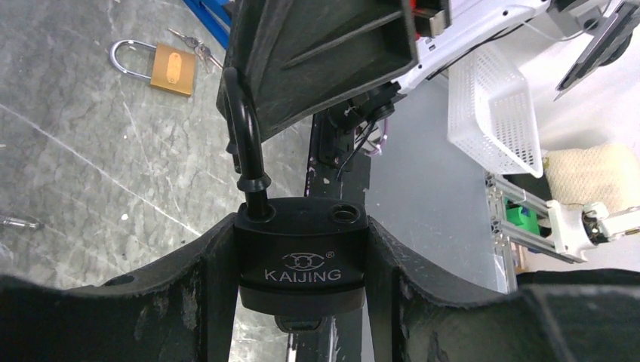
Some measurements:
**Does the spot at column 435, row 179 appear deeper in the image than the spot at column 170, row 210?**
yes

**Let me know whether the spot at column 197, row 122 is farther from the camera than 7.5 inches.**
yes

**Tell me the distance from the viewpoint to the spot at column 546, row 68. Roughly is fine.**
43 inches

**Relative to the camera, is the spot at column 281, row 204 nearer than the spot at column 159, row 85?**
yes

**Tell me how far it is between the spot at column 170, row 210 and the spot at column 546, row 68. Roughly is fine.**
50 inches

